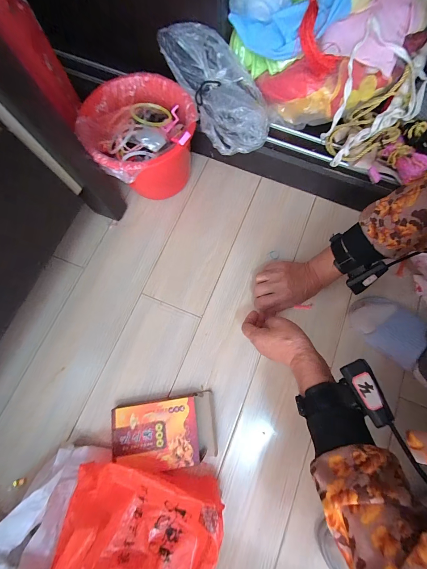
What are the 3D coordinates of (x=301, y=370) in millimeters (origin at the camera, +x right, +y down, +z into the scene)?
(115, 109, 330)

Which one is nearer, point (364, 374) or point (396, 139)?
point (364, 374)

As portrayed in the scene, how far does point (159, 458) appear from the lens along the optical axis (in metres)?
0.434

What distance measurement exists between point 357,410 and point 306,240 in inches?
13.80

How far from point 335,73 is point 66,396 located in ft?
2.339

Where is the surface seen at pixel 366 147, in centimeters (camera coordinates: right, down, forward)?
(28.4, -25.4, 44.1)

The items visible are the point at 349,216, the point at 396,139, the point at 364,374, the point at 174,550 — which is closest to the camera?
the point at 364,374

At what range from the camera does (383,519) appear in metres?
0.211

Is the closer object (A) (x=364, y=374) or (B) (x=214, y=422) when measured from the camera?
(A) (x=364, y=374)

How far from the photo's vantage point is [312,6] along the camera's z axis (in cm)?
36.0

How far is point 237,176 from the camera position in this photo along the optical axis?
57.5 centimetres

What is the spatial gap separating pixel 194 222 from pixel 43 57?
14.27 inches

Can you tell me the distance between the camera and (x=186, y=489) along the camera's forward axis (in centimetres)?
39.4

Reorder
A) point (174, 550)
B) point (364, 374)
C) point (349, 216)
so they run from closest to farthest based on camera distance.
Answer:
1. point (364, 374)
2. point (174, 550)
3. point (349, 216)

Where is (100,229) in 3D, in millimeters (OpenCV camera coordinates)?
(-236, -119, 556)

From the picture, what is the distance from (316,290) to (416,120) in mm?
342

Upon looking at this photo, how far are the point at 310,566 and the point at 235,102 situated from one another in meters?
0.777

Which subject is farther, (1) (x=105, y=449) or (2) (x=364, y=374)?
(1) (x=105, y=449)

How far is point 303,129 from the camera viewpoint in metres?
0.475

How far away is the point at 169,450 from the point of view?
0.437 metres

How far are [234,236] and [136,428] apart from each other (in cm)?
39.7

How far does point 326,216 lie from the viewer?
54.8 cm

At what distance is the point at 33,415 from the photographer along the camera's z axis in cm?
49.3
